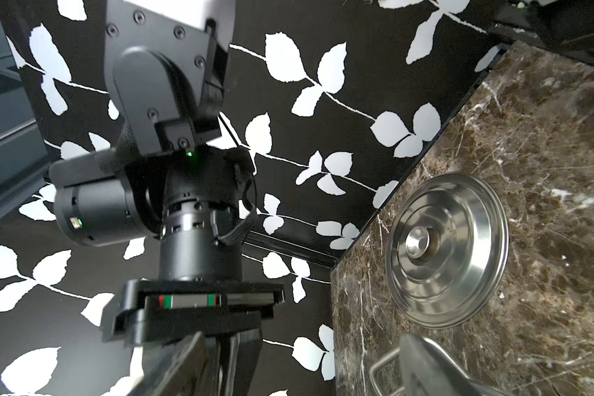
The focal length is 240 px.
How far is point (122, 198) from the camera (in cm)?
17.1
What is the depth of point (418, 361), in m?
0.08
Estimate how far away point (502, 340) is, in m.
0.30
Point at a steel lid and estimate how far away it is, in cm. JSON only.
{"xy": [447, 246], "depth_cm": 39.6}
